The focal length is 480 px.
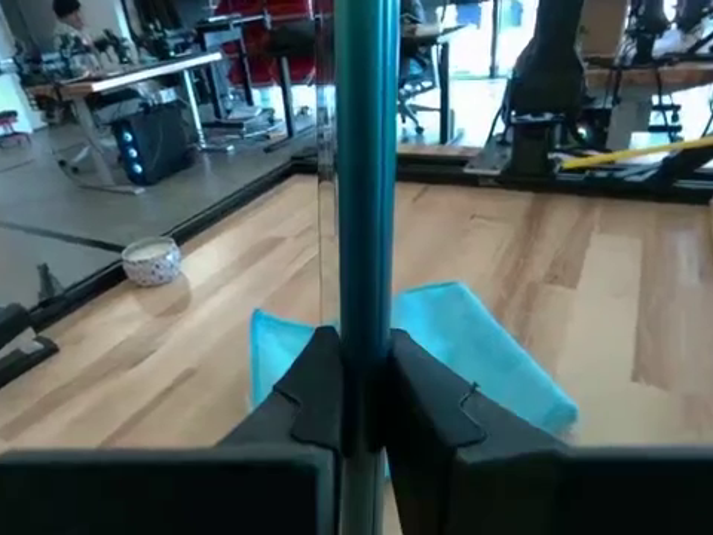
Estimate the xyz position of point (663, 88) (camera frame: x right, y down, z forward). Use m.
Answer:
(1.203, -0.706, 1.989)

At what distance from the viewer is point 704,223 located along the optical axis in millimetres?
568

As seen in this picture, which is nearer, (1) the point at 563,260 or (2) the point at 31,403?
(2) the point at 31,403

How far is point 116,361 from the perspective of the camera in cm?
41.9

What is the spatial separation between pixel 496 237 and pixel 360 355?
524 mm

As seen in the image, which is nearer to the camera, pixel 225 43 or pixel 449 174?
pixel 449 174

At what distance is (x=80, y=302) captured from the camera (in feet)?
1.701

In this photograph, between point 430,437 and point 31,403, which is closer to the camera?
point 430,437

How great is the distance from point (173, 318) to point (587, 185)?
0.548 meters

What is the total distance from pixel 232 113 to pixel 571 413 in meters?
4.855

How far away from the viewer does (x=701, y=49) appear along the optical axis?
2.048m

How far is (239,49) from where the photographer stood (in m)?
4.349

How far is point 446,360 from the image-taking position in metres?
0.375

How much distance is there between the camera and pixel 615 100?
2.107m

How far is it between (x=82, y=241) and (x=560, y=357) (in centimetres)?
306.8

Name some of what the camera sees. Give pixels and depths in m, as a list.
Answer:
- small white bowl (152,263): 0.536 m

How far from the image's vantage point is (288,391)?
0.237 feet

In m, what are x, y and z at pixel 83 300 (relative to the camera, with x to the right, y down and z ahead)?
(-0.311, 0.038, 0.522)
